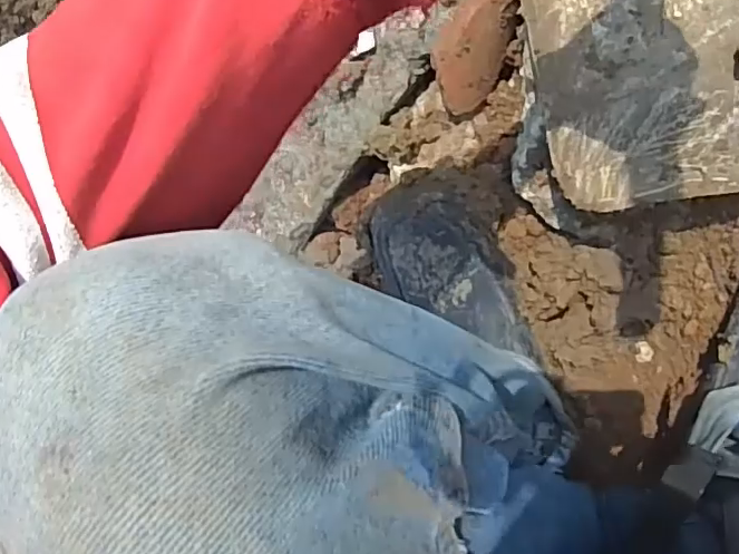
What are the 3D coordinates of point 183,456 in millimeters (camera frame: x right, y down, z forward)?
(-33, 31, 113)

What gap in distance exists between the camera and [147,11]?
0.532ft

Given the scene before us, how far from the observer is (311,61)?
192 mm

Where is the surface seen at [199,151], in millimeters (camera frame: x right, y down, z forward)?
(-48, -33, 184)

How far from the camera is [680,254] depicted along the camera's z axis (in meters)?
0.463

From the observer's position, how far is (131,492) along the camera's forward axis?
0.355 ft

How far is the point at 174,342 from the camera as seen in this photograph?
130 millimetres

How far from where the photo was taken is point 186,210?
0.668 ft

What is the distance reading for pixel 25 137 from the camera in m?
0.162

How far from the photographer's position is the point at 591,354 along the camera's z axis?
0.543m

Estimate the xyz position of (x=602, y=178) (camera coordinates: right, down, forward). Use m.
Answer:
(0.139, -0.058, 0.391)

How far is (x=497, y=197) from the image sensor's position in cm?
48.7
